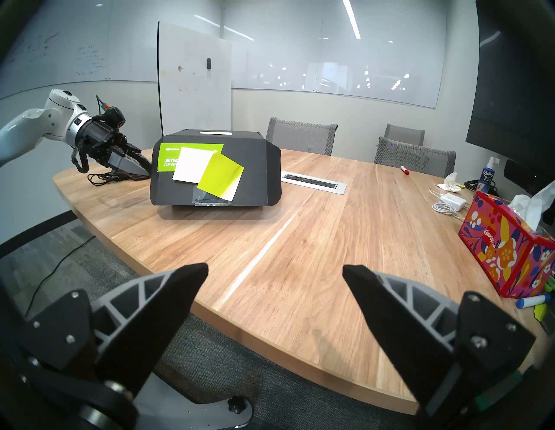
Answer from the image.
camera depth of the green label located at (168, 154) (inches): 16.8
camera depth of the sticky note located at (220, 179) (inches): 17.3
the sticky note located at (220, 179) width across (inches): 2.9
